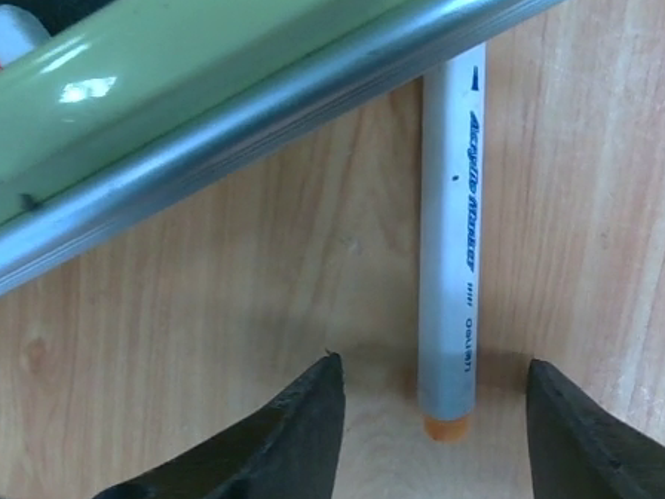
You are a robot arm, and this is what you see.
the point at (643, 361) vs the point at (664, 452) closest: the point at (664, 452)
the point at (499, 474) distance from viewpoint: 15.0 cm
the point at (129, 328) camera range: 16.3 cm
